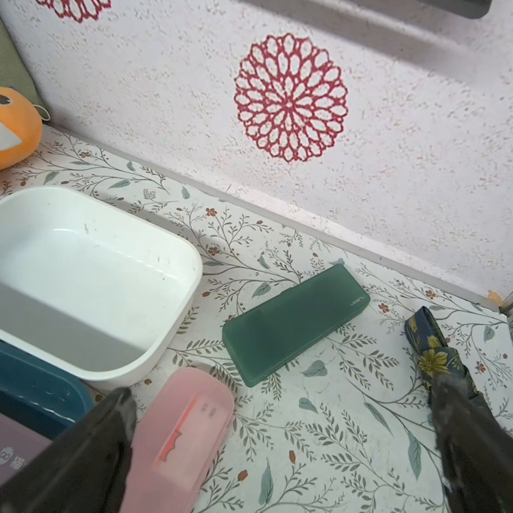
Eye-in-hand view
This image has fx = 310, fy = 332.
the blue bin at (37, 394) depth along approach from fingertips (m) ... 0.127
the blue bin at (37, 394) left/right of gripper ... left
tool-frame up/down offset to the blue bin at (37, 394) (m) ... 0.166 down
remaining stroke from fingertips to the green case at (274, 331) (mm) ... 220
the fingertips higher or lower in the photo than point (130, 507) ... higher
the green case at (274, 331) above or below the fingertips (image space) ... above
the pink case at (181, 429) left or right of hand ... left
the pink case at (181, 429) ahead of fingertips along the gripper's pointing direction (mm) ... 120
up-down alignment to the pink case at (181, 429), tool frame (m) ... 0.200 down
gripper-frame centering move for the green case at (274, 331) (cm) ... 1.4 to the left; 18.0 down
